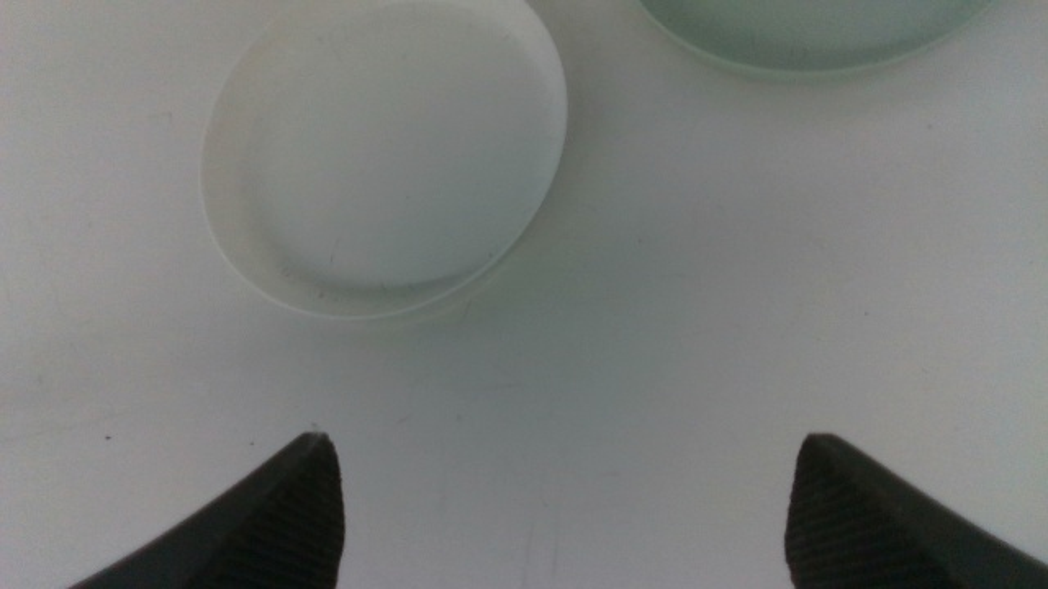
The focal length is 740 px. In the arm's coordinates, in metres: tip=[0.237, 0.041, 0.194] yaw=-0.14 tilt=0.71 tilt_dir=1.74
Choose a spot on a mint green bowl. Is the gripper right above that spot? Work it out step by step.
Mint green bowl: pixel (813, 30)
Going straight down, the gripper lands at: (663, 520)
Error right in the image ≈ 0.080 m
Error up in the image ≈ 0.216 m
Image right, in the arm's axes = (cos(yaw), sin(yaw)) = (cos(-0.14), sin(-0.14)) = (0.990, -0.140)
Image up, in the arm's axes = (-sin(yaw), cos(yaw)) = (0.140, 0.990)
Move = error right · image right + error up · image up = 0.080 · (0.990, -0.140) + 0.216 · (0.140, 0.990) = (0.109, 0.203) m
New position = tip + move = (0.237, 0.041) + (0.109, 0.203) = (0.346, 0.244) m
Length of the move = √(0.109² + 0.203²) = 0.230 m
Lined up (within 0.02 m)? 0.230 ≥ 0.02, so no
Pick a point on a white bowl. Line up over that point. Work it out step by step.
White bowl: pixel (388, 156)
Going straight down, the gripper lands at: (663, 520)
Error right in the image ≈ -0.126 m
Error up in the image ≈ 0.174 m
Image right, in the arm's axes = (cos(yaw), sin(yaw)) = (cos(-0.14), sin(-0.14)) = (0.990, -0.140)
Image up, in the arm's axes = (-sin(yaw), cos(yaw)) = (0.140, 0.990)
Move = error right · image right + error up · image up = -0.126 · (0.990, -0.140) + 0.174 · (0.140, 0.990) = (-0.100, 0.190) m
New position = tip + move = (0.237, 0.041) + (-0.100, 0.190) = (0.137, 0.231) m
Length of the move = √((-0.100)² + 0.190²) = 0.215 m
Lined up already (within 0.02 m)? 0.215 ≥ 0.02, so no
